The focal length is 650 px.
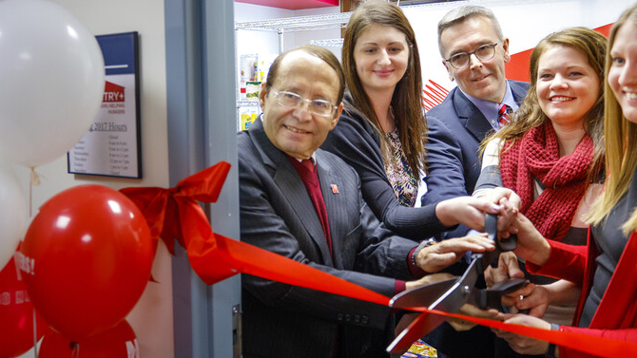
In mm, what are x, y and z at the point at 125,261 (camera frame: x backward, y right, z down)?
(-1140, -345, 148)

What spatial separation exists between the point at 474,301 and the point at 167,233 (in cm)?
66

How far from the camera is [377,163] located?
185 cm

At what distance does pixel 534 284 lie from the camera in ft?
4.77

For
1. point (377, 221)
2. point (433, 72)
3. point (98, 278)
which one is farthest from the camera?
point (433, 72)

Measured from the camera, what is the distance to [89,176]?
1.53 metres

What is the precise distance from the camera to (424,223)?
167 centimetres

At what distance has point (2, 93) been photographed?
1.07 meters

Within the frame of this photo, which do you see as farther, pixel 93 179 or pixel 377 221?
pixel 377 221

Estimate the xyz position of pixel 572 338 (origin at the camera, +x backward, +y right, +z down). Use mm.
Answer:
(-1169, 434, 273)

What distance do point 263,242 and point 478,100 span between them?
993 mm

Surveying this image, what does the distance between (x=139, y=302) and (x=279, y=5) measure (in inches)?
377

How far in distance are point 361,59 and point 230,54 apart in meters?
0.62

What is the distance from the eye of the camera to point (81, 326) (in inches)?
45.0

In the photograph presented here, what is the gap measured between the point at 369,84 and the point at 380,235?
48 centimetres

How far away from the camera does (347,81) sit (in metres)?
1.96

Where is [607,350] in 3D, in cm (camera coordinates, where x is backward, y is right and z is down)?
(-112, 47, 28)

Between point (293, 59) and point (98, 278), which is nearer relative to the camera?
point (98, 278)

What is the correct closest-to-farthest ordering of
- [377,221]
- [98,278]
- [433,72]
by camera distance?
[98,278] → [377,221] → [433,72]

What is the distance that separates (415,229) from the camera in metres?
1.71

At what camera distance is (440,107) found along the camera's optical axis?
7.20 feet

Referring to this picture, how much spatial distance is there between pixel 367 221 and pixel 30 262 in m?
0.91

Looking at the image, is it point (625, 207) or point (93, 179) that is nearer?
point (625, 207)
